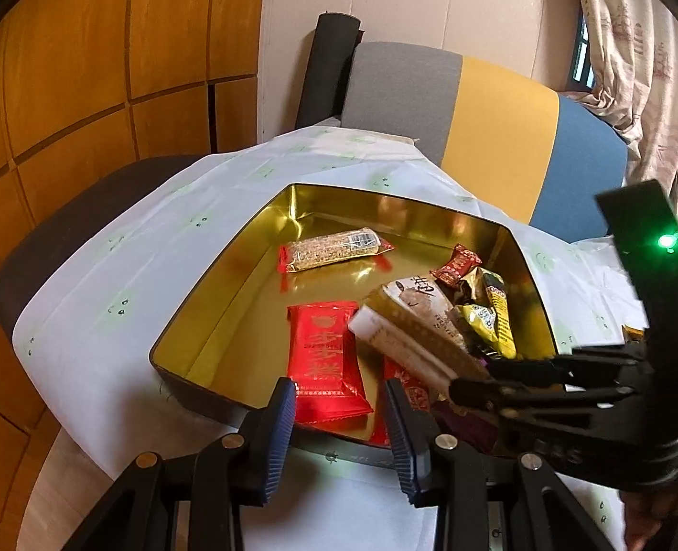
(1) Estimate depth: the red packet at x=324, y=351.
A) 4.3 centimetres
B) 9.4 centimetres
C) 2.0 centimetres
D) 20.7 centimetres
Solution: D
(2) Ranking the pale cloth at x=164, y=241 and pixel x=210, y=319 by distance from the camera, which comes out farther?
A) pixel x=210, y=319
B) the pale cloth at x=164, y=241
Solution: B
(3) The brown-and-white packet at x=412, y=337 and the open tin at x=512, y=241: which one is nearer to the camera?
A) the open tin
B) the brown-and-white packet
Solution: B
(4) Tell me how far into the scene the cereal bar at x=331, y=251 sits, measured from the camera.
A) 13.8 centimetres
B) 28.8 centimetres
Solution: B
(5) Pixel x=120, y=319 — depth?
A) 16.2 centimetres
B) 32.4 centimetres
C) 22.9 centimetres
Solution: C
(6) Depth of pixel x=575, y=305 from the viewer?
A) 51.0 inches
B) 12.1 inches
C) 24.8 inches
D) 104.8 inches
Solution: B
